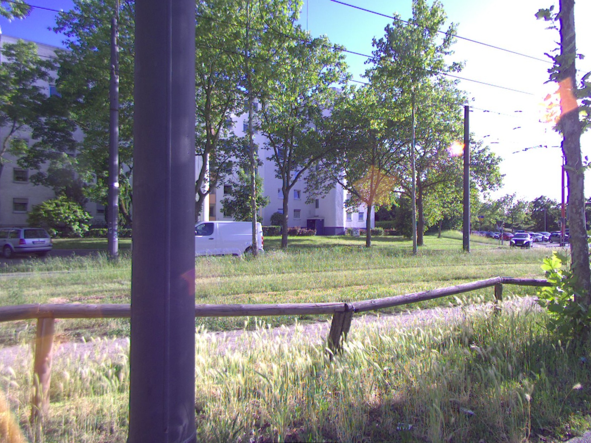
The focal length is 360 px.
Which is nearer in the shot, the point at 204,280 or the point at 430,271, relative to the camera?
the point at 204,280

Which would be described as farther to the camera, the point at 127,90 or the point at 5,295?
the point at 5,295

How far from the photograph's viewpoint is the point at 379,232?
181 feet

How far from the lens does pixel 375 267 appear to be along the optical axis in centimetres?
1259

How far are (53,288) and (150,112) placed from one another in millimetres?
7664

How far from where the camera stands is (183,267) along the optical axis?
11002 millimetres

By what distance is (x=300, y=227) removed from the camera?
155 feet

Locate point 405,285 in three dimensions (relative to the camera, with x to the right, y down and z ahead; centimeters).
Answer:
(260, 145, 850)

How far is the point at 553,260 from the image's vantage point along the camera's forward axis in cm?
441

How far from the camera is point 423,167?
38032 mm

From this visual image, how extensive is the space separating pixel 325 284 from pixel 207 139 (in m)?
15.5

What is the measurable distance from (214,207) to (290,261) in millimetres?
35221

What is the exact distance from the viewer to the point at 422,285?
8159 millimetres

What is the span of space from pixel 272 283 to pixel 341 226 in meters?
44.4

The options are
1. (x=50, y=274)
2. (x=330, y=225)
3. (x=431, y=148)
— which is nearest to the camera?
(x=50, y=274)

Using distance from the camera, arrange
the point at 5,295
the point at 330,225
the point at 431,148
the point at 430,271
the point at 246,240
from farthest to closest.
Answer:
1. the point at 330,225
2. the point at 431,148
3. the point at 246,240
4. the point at 430,271
5. the point at 5,295

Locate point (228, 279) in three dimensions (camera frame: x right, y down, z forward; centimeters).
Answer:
(-157, 131, 859)

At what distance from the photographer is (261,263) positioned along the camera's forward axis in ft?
39.8

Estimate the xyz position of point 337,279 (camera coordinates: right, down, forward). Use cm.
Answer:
(109, 143, 926)

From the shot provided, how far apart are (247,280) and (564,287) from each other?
20.3 feet

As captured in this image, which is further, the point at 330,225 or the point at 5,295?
the point at 330,225

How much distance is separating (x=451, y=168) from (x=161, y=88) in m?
29.2

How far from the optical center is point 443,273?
411 inches
